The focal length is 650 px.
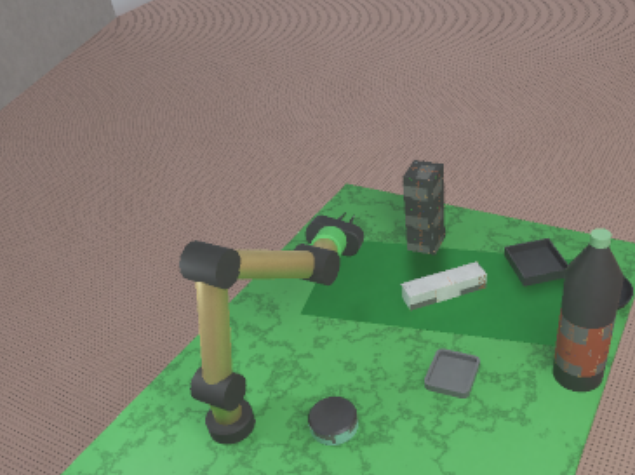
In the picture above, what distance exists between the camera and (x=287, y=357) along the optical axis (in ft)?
4.179

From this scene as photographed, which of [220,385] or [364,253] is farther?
[364,253]

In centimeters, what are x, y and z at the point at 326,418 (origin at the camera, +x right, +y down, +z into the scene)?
(1.5, 30.9, 109.4)

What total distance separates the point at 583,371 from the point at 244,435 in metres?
0.593

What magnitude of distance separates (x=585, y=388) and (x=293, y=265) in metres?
0.552

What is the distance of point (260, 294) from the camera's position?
4.731 ft

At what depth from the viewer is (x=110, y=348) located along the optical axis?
2537mm

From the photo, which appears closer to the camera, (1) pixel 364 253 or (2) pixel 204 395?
(2) pixel 204 395

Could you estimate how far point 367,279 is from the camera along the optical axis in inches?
56.40

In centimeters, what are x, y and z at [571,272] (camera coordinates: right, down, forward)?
(39.8, 5.5, 99.5)

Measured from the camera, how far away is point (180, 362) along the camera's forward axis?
130.6 cm

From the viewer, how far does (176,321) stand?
2.615 m

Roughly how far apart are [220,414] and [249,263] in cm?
27.3

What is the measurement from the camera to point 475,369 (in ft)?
3.796

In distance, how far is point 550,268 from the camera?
1369 mm

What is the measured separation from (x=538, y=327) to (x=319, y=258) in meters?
0.462

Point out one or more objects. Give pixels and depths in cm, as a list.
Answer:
- box (444, 286): 131.9 cm
- can (333, 420): 108.9 cm
- bottle (587, 315): 99.8 cm
- tray (453, 373): 117.4 cm
